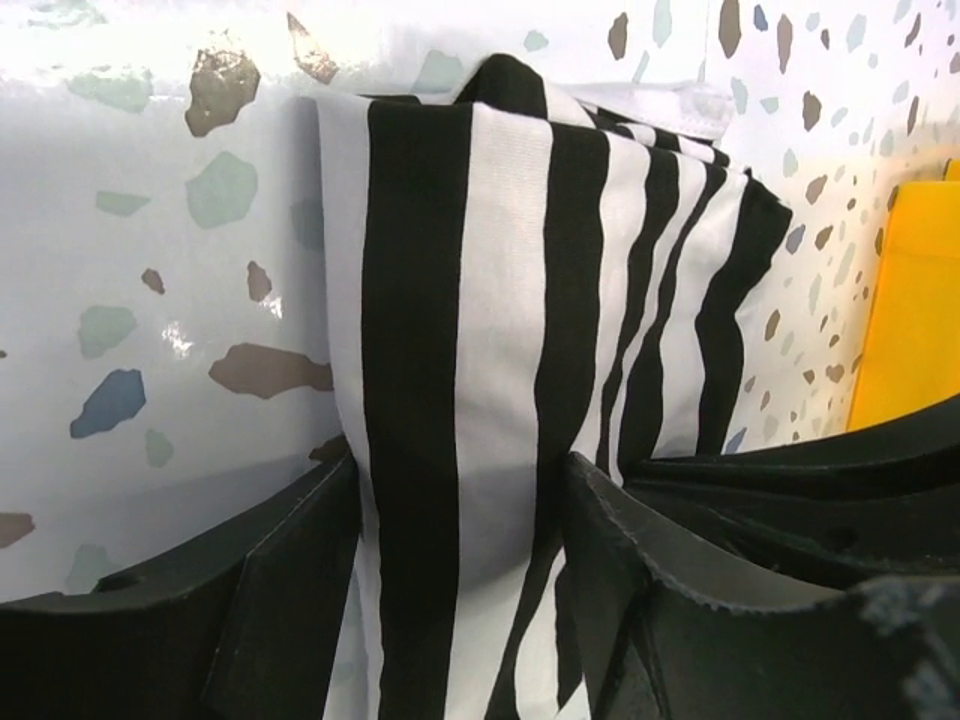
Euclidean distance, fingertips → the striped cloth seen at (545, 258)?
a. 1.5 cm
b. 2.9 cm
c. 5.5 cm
c
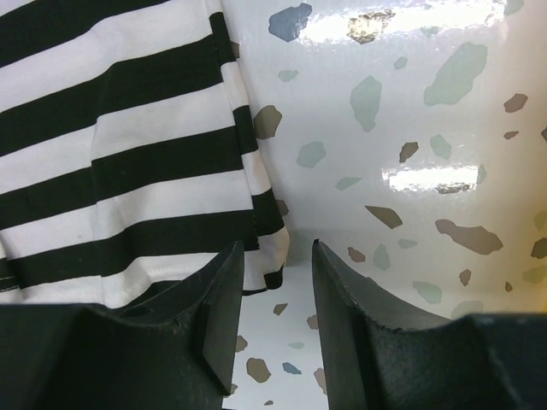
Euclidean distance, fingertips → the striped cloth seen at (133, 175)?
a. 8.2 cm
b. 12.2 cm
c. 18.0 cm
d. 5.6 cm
a
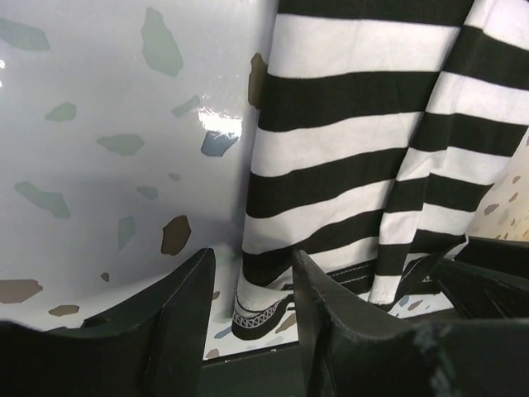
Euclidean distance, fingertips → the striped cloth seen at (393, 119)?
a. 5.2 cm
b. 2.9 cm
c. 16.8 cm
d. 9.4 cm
d
